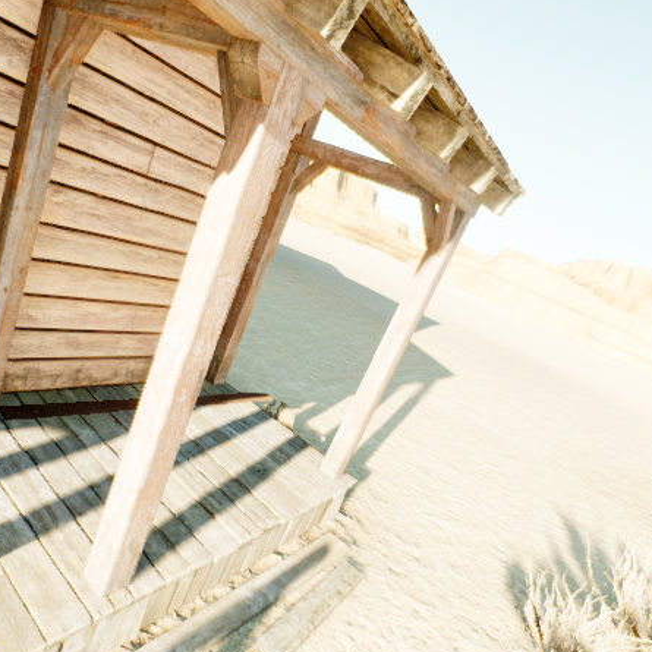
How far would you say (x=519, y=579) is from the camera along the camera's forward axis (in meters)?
4.89

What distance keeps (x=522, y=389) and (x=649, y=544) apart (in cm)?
917

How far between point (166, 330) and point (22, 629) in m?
1.48

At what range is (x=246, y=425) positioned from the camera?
15.3 feet

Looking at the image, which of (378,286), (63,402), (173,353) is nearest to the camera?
(173,353)

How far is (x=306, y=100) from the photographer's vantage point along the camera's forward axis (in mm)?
1972

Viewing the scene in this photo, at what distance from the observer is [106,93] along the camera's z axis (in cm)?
320

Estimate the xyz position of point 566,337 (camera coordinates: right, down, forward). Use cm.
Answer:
(3903, 210, 7773)

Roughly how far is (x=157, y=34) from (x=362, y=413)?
3.15 metres

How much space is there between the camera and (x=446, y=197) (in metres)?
3.46

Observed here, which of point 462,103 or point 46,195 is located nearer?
point 462,103

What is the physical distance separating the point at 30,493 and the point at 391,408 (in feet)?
21.4

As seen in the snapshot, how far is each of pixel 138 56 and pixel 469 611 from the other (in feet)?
16.8

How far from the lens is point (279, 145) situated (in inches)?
76.6

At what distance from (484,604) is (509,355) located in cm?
2187

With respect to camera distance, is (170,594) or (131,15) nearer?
(131,15)

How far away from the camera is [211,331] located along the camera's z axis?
210 cm

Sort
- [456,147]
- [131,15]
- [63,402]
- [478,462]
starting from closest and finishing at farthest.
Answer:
[131,15] → [456,147] → [63,402] → [478,462]

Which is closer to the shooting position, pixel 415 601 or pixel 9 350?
pixel 9 350

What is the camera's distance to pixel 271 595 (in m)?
3.26

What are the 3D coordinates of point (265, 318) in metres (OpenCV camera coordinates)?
(-1.41, -0.15, 10.90)

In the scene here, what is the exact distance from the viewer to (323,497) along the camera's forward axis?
158 inches

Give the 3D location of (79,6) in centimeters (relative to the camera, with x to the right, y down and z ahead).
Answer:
(-131, -169, 252)
